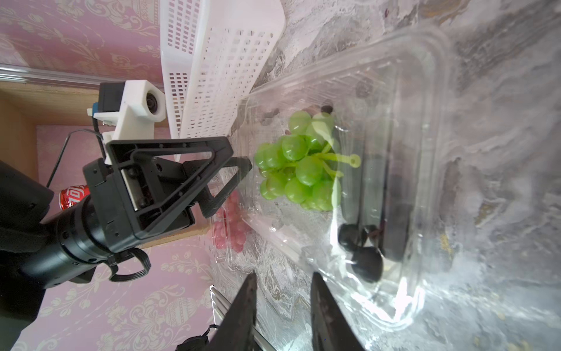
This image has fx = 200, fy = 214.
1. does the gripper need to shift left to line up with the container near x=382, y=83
Nope
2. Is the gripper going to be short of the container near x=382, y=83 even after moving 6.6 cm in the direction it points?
Yep
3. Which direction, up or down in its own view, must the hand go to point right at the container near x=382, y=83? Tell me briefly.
Move the hand up.
